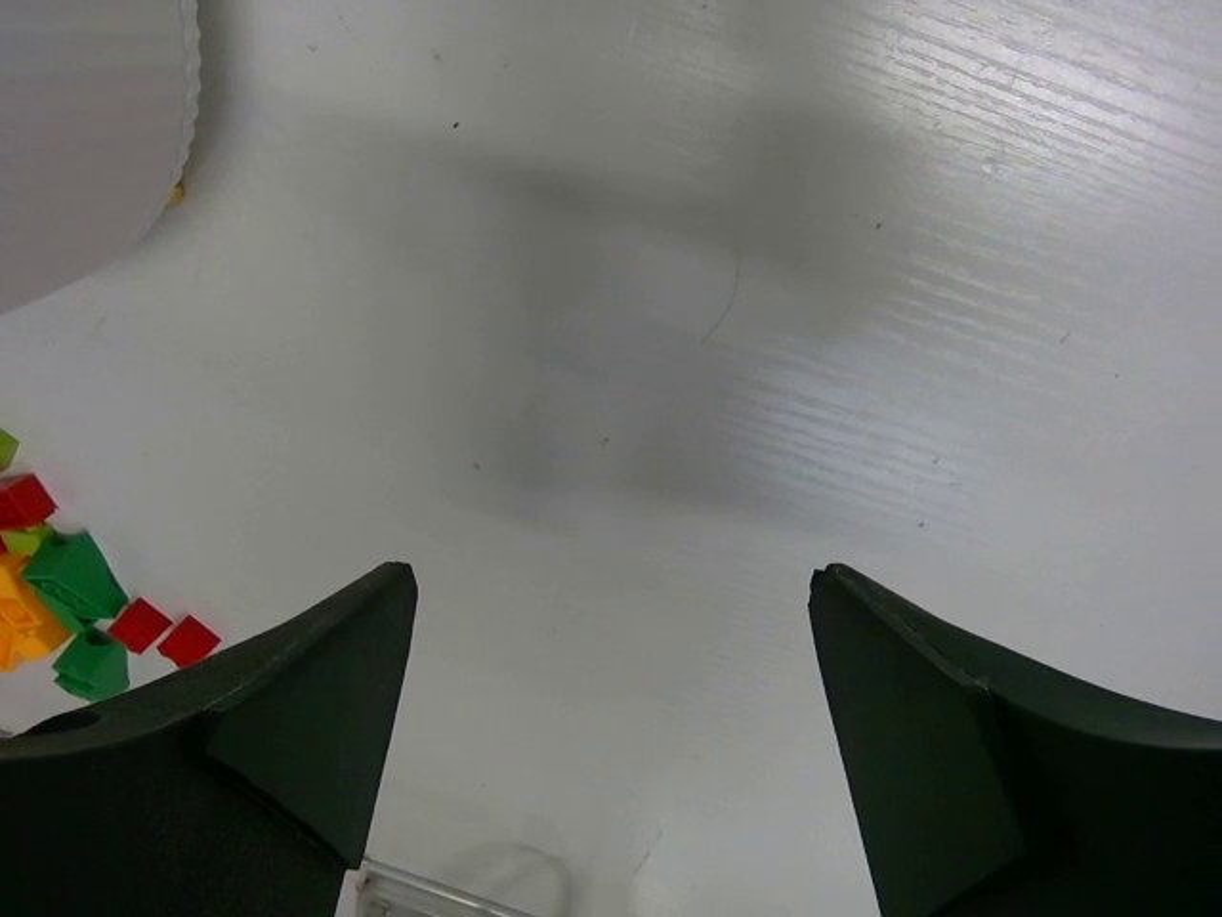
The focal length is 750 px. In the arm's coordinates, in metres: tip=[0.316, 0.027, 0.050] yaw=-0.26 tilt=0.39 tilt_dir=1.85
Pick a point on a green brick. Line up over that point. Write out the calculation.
Green brick: at (90, 667)
Spot straight below the gripper: (664, 425)
Gap right in the picture ~ -0.224 m
Gap up in the picture ~ -0.120 m
Picture right, in the arm's axes = (cos(yaw), sin(yaw)) = (cos(-0.26), sin(-0.26)) = (0.966, -0.257)
Picture up, in the arm's axes = (-sin(yaw), cos(yaw)) = (0.257, 0.966)
Move = gap right * picture right + gap up * picture up = -0.224 * (0.966, -0.257) + (-0.120) * (0.257, 0.966) = (-0.247, -0.058) m
Target = tip + move = (0.316, 0.027) + (-0.247, -0.058) = (0.069, -0.031) m
Length of the move = sqrt((-0.247)**2 + (-0.058)**2) = 0.254 m
Lined up to begin with (within 0.02 m)? 0.254 >= 0.02, so no
